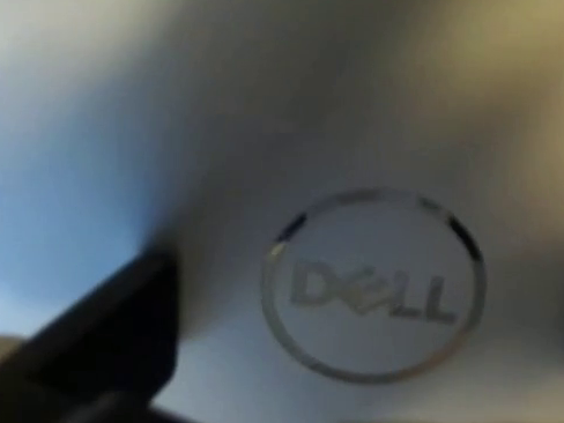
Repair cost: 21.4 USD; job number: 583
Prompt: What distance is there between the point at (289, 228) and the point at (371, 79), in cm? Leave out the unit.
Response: 3.0

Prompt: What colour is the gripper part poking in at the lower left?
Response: It is black.

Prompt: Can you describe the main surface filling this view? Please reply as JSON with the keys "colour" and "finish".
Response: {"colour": "silver-grey", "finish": "smooth and slightly reflective"}

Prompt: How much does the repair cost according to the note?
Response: The repair costs 21.4 USD.

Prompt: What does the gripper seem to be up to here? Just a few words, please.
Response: Approaching a shiny, branded surface

